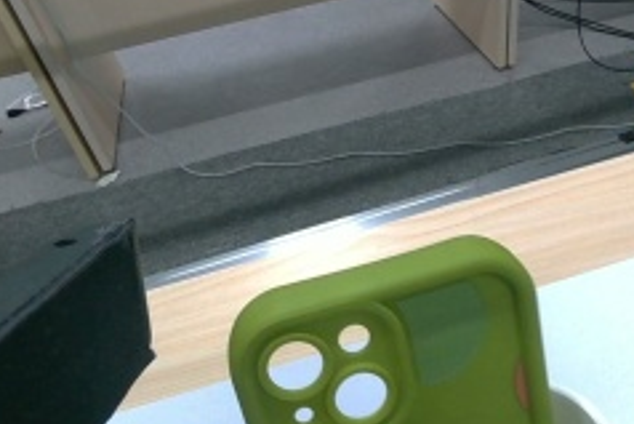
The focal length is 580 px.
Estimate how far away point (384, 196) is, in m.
1.389
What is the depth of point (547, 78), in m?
1.689
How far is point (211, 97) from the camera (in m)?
1.833
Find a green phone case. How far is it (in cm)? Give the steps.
Position in the image: (403, 372)
Edges: (242, 416), (545, 370)
Span in the image = sqrt((545 - 242)^2 + (416 - 370)^2) = 306 px
Physical span: about 7.4 cm
Depth = focal length * physical span / span in the image = 580 * 7.4 / 306 = 14.0 cm
